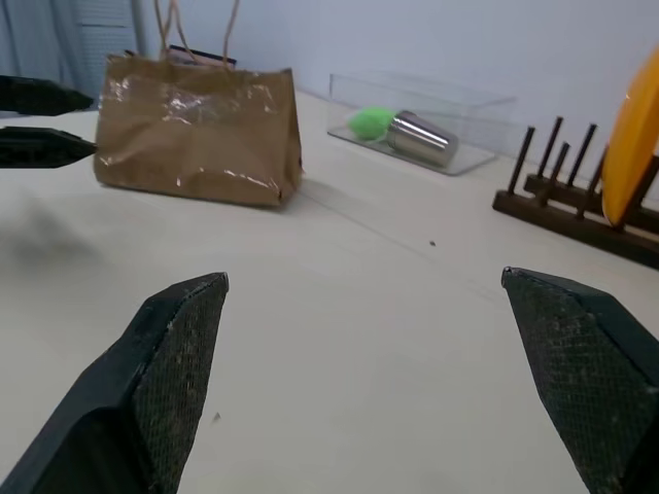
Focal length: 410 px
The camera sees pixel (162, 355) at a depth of 2.6in.
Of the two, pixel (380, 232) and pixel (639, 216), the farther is pixel (639, 216).
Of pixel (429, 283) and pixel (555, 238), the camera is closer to pixel (429, 283).
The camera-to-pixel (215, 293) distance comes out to 3.7in.
